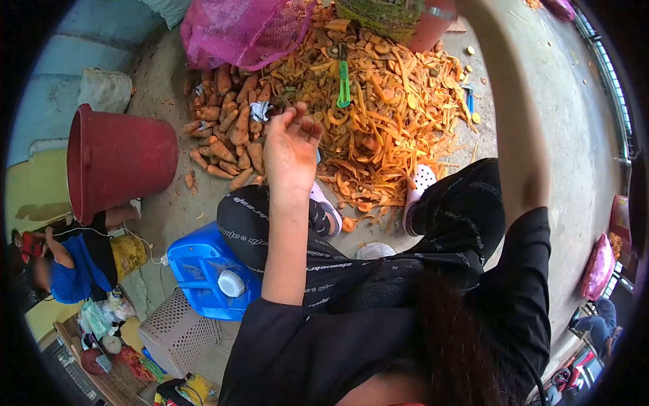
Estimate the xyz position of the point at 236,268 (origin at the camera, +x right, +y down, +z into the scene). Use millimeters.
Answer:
(-222, 165, 475)

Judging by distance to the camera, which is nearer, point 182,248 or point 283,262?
point 283,262

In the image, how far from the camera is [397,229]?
2.346 ft

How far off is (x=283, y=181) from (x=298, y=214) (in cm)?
4.9

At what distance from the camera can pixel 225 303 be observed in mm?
480

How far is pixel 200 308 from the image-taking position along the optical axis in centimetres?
50.4

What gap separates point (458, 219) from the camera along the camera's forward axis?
32.3 centimetres

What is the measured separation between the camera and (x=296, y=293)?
31.9cm

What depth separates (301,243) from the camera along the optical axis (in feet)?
0.95

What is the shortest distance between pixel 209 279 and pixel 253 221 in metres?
0.31

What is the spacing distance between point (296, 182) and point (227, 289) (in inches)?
14.87

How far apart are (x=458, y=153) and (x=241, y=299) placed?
83.5cm

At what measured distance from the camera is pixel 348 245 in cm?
74.3

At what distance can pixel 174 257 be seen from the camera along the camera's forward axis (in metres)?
0.47

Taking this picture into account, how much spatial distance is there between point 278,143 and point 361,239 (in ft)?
1.88

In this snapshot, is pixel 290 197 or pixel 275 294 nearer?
pixel 290 197

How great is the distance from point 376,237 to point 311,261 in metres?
0.42

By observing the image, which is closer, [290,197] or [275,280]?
[290,197]

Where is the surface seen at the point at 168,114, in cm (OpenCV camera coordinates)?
(-79.5, -45.1, 76.8)

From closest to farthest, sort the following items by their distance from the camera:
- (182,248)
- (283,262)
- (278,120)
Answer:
(278,120) → (283,262) → (182,248)

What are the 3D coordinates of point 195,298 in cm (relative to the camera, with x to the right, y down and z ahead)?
(-40.5, 29.9, 51.3)

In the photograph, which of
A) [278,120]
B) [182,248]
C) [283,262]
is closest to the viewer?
[278,120]

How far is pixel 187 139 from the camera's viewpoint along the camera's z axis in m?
0.77
